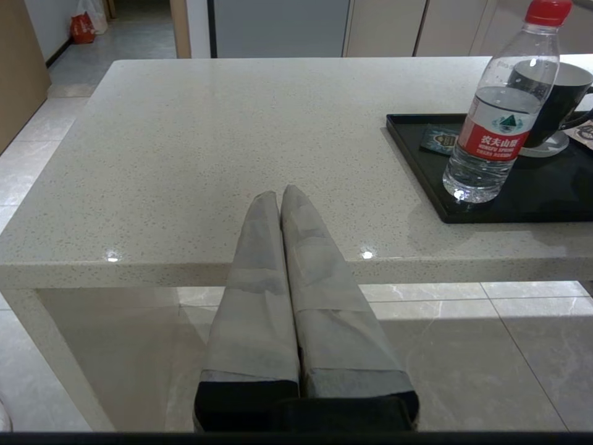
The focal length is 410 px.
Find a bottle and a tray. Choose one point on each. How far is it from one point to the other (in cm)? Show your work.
Bottle: at (517, 81), depth ≈ 39.9 cm
Tray: at (575, 186), depth ≈ 52.6 cm
Difference in the image plane ≈ 18.6 cm
Depth difference = 52.6 - 39.9 = 12.7 cm
Distance = √(difference in the image plane² + depth difference²) = √(18.6² + 12.7²) = 22.5 cm
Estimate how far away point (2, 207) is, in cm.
208.0
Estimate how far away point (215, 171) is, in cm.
56.1
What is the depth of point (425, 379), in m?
1.305
